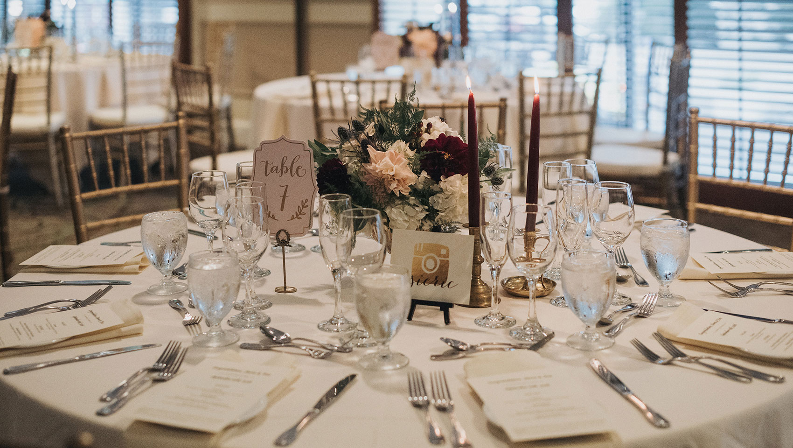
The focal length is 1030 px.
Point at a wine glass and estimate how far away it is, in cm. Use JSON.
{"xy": [531, 258], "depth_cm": 146.3}
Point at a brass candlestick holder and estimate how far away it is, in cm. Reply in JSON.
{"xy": [476, 274], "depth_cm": 159.1}
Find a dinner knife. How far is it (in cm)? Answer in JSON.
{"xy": [315, 410], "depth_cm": 125.4}
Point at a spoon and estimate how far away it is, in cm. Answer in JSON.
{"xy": [288, 339], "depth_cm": 144.9}
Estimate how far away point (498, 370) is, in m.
1.326
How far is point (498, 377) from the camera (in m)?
1.300
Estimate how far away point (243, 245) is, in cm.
152.8
